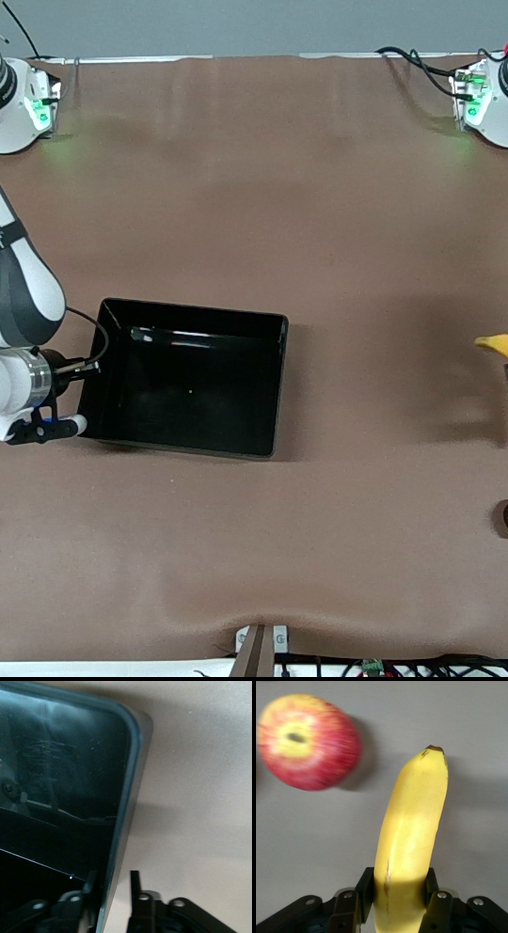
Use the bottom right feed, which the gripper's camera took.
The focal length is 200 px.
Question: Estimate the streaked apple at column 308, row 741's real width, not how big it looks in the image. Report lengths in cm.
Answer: 7.0 cm

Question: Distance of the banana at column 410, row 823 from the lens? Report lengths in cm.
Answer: 12.8 cm

